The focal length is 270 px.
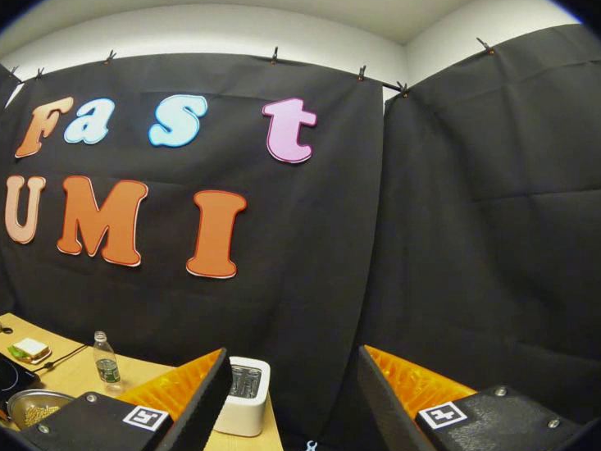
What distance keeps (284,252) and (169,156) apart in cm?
47.8

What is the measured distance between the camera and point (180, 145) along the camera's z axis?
0.70m

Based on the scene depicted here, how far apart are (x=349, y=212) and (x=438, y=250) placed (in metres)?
0.29

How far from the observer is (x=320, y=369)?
747 millimetres

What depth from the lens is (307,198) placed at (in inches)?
30.05

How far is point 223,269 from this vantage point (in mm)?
709

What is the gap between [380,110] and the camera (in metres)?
0.85

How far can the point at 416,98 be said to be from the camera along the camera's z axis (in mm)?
792

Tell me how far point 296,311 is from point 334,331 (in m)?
0.15

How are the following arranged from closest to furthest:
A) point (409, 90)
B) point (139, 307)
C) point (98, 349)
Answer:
point (98, 349) < point (139, 307) < point (409, 90)

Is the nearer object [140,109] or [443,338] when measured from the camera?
[443,338]

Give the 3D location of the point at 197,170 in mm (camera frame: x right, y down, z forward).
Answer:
(-298, -185, 704)

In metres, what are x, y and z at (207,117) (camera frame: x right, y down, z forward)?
(-0.289, -0.388, 0.722)

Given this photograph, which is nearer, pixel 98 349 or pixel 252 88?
pixel 98 349

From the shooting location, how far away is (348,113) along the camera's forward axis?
0.82 metres

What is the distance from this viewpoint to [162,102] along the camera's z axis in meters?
0.70

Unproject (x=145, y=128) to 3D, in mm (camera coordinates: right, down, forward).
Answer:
(-497, -365, 687)

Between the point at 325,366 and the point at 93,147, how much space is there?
1.16 metres

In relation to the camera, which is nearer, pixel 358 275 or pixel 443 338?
pixel 443 338

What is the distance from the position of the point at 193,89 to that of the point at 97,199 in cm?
52.1

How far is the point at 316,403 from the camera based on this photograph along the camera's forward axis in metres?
0.74

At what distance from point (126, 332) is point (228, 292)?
1.349 ft

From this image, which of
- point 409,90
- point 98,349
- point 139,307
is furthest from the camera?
point 409,90
